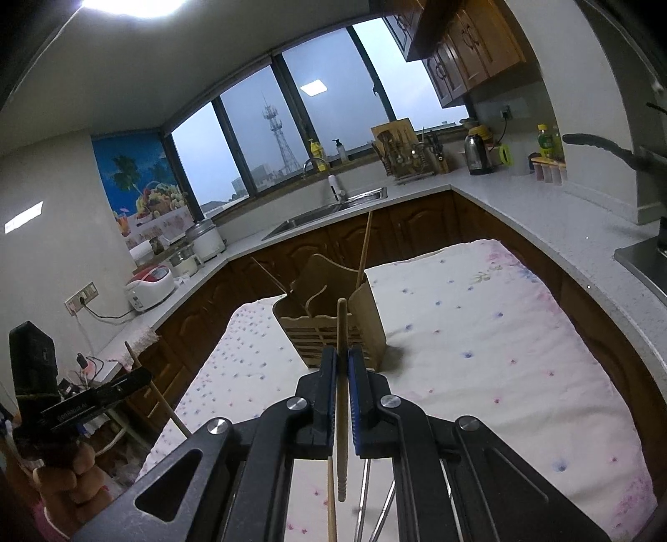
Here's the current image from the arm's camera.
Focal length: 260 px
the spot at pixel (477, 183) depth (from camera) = 3.3 ft
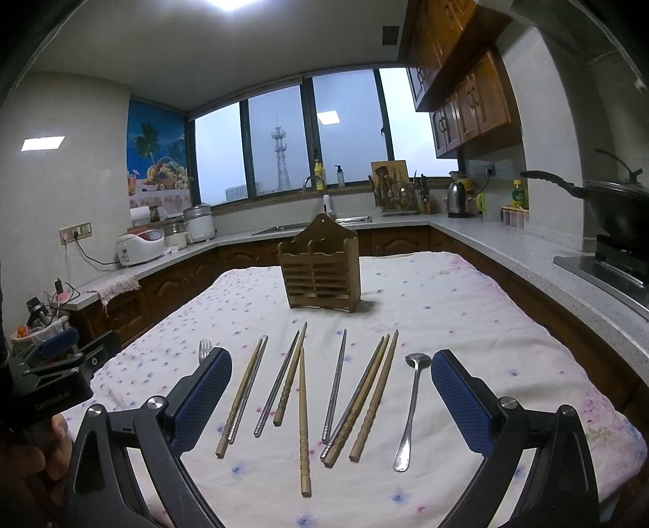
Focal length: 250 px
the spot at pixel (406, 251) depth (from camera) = 4.9 ft
